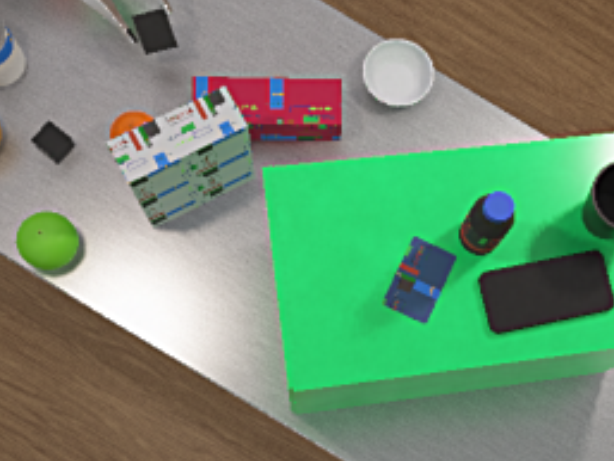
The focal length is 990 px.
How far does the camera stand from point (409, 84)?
4.838 ft

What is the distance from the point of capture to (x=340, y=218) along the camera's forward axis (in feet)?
3.598

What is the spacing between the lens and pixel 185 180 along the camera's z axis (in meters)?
1.302

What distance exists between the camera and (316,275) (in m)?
1.080

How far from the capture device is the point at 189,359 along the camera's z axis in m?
1.372

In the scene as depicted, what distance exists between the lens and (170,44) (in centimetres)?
140.4

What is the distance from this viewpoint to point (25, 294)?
2.329 metres

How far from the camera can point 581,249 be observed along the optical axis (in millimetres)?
1089

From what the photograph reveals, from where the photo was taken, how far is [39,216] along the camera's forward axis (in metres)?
1.356
